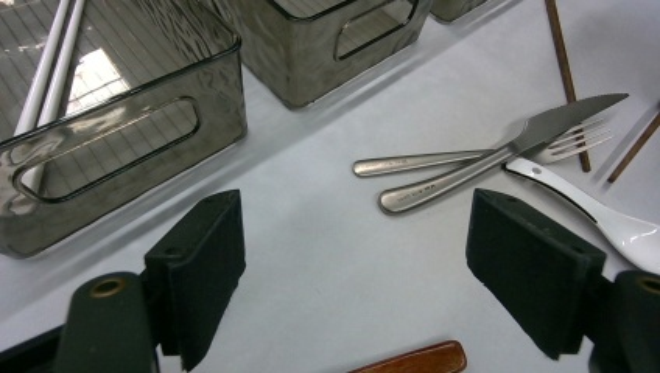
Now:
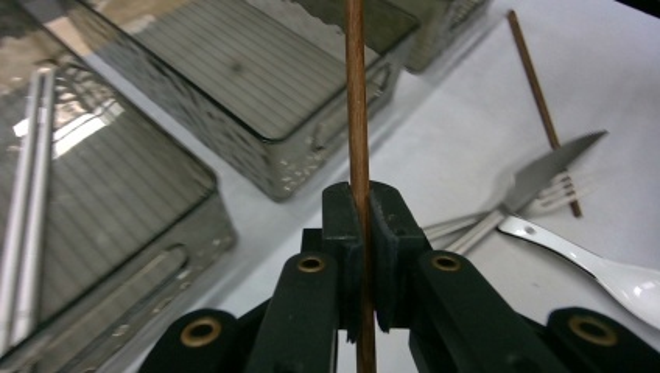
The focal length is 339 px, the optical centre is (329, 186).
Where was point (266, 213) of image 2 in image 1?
[278, 117]
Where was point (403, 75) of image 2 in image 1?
[430, 21]
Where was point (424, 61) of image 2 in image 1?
[452, 13]
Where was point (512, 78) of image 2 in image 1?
[538, 42]
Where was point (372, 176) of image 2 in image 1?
[387, 103]
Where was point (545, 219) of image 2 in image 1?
[553, 167]
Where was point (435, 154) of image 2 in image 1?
[451, 94]
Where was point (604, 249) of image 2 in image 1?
[608, 203]
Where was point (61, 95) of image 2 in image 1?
out of view
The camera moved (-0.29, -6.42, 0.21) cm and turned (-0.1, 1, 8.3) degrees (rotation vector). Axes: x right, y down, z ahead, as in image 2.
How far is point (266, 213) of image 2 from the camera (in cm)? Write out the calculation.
Same point in image 1: (278, 117)
Lens distortion: small
With the camera's turn undone = (278, 117) rotated by (0.1, -1, -8.3) degrees = (262, 125)
Disparity in y = 125 − 213 = -88 px
Pixels from centre = 125 − 186 = -61 px
Depth = (focal length × move down − pixels from centre × move ahead) / disparity = (339 × (-6.42) − (-61) × 0.21) / (-88) = (-2176.38 − (-12.81)) / (-88) = -2163.57 / (-88) = 24.6 cm
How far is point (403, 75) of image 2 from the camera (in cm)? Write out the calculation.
Same point in image 1: (430, 21)
Lens distortion: small
With the camera's turn undone = (430, 21) rotated by (0.1, -1, -8.3) degrees = (399, 9)
Disparity in y = 9 − 75 = -66 px
Pixels from centre = 9 − 186 = -177 px
Depth = (focal length × move down − pixels from centre × move ahead) / disparity = (339 × (-6.42) − (-177) × 0.21) / (-66) = (-2176.38 − (-37.17)) / (-66) = -2139.21 / (-66) = 32.4 cm
